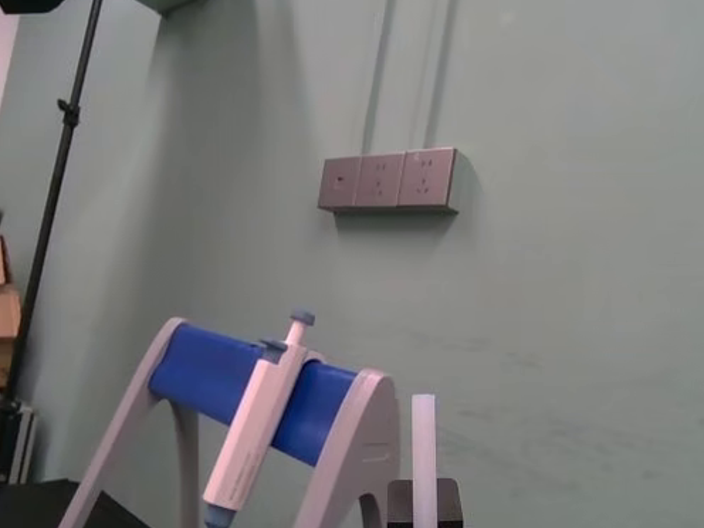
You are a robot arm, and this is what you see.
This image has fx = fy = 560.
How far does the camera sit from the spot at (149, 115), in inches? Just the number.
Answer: 60.3
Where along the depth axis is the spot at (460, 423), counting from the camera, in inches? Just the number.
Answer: 29.3
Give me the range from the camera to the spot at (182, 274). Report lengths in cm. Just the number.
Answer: 128.1
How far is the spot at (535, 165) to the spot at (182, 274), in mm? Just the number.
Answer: 837
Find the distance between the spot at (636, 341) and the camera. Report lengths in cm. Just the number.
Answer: 62.0
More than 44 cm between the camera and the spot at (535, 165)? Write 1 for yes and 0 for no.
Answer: 1
